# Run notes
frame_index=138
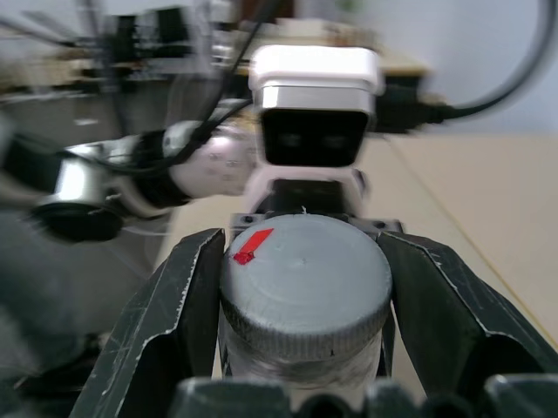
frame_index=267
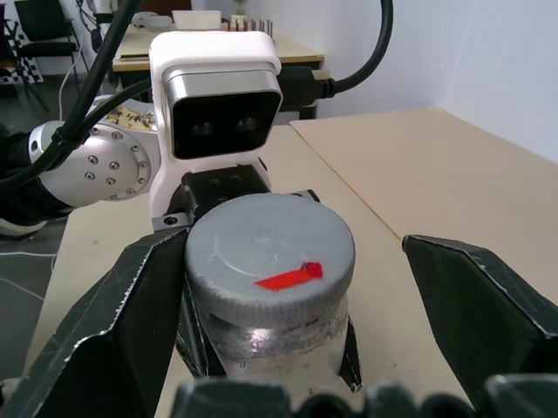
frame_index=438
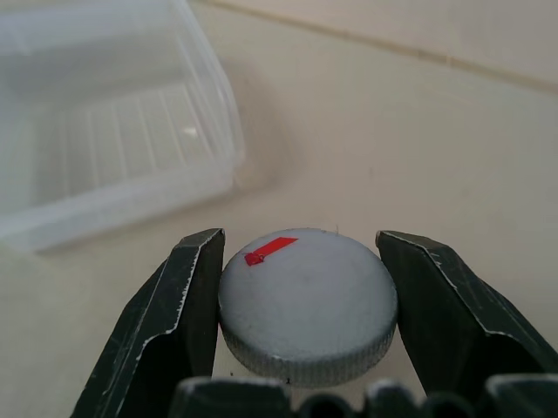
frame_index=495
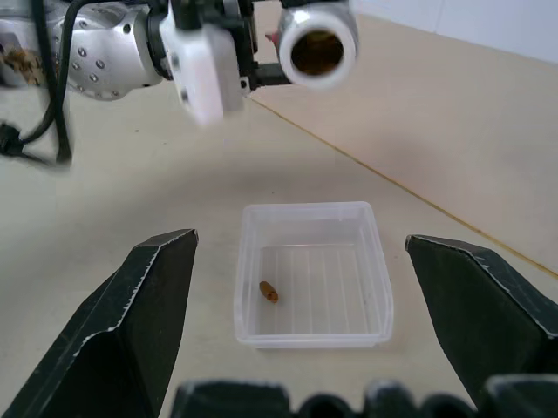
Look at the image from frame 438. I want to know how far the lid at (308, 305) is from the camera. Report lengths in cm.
From the lens, the lid at (308, 305) is about 7.9 cm away.
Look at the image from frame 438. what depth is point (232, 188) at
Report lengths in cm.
Point (232, 188) sits 14.8 cm from the camera.
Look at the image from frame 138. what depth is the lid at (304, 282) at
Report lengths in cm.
Looking through the camera, the lid at (304, 282) is about 8.7 cm away.
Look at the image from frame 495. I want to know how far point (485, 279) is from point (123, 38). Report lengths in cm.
Going straight from point (485, 279) to point (123, 38) covers 23.5 cm.
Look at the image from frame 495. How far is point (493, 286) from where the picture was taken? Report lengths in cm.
The z-distance from the camera to point (493, 286) is 6.7 cm.
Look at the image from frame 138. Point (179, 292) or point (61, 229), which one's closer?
In the depth comparison of point (61, 229) and point (179, 292), the closer one is point (179, 292).
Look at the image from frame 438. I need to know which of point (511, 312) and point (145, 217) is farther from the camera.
When point (511, 312) and point (145, 217) are compared by camera distance, the farther is point (145, 217).
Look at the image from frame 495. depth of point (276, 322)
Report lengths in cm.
The image puts point (276, 322) at a depth of 25.1 cm.
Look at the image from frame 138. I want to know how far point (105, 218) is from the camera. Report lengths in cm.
Point (105, 218) sits 28.8 cm from the camera.
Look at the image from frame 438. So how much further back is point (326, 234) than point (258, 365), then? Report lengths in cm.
Point (326, 234) is more remote from the camera than point (258, 365) by 2.5 cm.
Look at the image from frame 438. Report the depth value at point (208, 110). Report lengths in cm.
Point (208, 110) is at a depth of 18.1 cm.
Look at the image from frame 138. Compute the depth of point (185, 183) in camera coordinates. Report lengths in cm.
Measured from the camera, point (185, 183) is 26.8 cm away.
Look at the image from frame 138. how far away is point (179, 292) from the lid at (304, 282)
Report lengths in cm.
As the crow flies, the lid at (304, 282) to point (179, 292) is 3.3 cm.
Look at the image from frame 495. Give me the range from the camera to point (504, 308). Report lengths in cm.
Along the camera's viewing axis, point (504, 308) is 6.4 cm out.
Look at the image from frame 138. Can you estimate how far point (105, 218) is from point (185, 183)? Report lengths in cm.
The distance of point (185, 183) from point (105, 218) is about 7.9 cm.
